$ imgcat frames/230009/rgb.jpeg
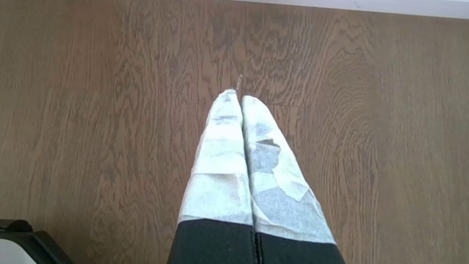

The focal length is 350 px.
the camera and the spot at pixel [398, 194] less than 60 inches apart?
Yes
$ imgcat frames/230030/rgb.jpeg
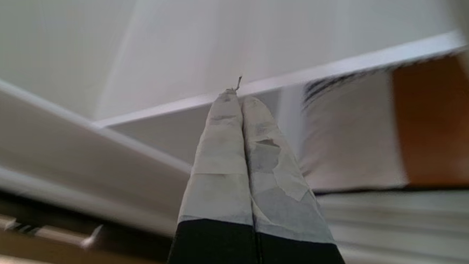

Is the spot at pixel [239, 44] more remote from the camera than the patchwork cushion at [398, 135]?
No
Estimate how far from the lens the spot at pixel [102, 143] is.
22.2 inches or so.
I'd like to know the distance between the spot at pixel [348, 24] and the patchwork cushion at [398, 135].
Approximately 13.7 inches.
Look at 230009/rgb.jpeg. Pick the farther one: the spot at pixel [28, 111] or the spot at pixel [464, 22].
Farther: the spot at pixel [464, 22]
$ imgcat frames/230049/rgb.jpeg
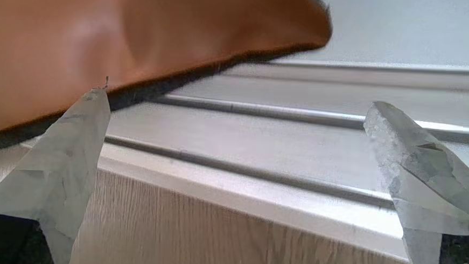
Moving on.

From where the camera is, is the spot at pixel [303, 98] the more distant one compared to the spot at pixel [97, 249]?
No
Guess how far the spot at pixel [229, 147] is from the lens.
Estimated at 9.4 inches.
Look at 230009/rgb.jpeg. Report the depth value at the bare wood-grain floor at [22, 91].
About 25.4 inches.
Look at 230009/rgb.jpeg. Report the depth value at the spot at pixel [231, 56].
The spot at pixel [231, 56] sits about 27.3 inches away.
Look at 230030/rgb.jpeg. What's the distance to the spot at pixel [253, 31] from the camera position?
Depth: 13.0 inches.
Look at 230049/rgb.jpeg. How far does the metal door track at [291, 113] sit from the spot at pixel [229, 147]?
Around 2.0 inches.
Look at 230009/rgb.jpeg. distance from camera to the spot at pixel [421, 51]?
Maybe 28.5 inches.
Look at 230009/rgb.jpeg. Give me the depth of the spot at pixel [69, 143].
Maybe 25.0 inches.
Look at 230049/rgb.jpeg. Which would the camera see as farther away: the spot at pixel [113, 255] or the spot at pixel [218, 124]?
The spot at pixel [113, 255] is deeper.
